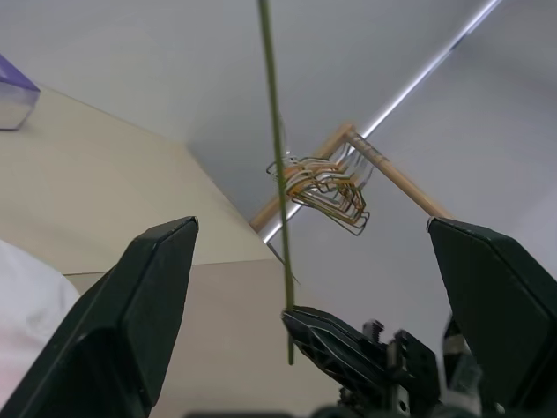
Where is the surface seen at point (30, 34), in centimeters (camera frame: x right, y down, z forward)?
(-34.7, -24.4, 47.9)

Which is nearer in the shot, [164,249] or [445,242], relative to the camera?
[164,249]

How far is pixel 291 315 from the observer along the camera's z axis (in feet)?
0.594

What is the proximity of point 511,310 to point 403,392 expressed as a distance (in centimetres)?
13.6

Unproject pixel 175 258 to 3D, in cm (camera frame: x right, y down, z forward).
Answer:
(-2.6, 1.2, 8.6)

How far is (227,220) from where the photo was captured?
2.315ft

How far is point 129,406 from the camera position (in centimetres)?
6.6

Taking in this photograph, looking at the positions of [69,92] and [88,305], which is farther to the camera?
[69,92]

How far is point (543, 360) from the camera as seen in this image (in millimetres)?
62

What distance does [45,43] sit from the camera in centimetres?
49.9

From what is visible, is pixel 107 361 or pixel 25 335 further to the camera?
pixel 25 335

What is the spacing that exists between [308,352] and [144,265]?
0.439 feet

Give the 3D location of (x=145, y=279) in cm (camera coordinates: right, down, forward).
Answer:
(-2.6, 1.4, 6.7)

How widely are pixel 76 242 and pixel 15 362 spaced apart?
15.2 cm

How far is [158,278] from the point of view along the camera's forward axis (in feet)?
0.237

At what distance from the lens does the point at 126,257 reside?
72mm

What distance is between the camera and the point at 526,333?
0.065 meters

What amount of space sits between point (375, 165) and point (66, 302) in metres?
0.678

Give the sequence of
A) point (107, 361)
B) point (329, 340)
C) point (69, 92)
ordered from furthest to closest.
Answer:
point (69, 92)
point (329, 340)
point (107, 361)

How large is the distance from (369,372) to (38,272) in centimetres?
22.2

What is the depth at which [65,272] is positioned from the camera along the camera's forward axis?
290 millimetres

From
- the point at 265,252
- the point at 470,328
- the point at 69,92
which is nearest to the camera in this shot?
the point at 470,328

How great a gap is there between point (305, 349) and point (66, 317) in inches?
5.51
